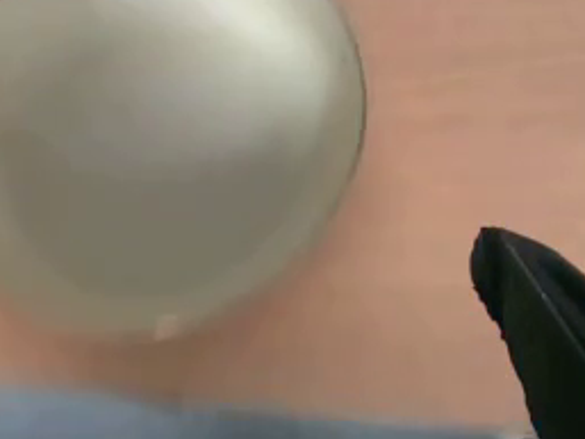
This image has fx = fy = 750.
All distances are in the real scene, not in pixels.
**how far between the spot at 449,151 and the spot at 549,137**
31 mm

**Please report the distance between the lens and the spot at 265,164.**
271 mm

**the spot at 406,64 further than 200 mm from cam**
Yes

**Report the depth value at the spot at 449,151.**
269 mm

